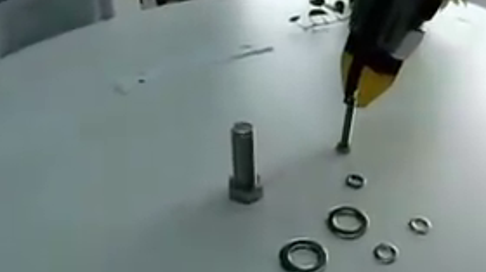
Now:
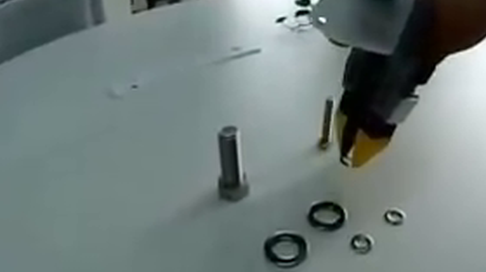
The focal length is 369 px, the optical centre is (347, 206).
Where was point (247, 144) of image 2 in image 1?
[261, 144]
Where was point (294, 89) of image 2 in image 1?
[309, 88]
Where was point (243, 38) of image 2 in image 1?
[255, 37]
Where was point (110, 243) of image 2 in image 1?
[109, 245]
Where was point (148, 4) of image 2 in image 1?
[157, 3]
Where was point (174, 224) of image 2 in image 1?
[180, 226]
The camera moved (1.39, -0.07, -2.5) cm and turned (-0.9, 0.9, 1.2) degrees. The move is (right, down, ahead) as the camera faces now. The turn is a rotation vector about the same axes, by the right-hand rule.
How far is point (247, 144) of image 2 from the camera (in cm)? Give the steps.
Match in image 1: (261, 144)
Lens distortion: small
Corrected for the turn = (261, 144) rotated by (0.9, -0.9, -1.2) degrees = (253, 140)
Shift in x = 253 - 247 = 6 px, too small to triangulate
Estimated depth: about 39.8 cm
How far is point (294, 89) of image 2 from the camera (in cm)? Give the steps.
Match in image 1: (309, 88)
Lens distortion: too large to triangulate
Estimated depth: about 52.3 cm
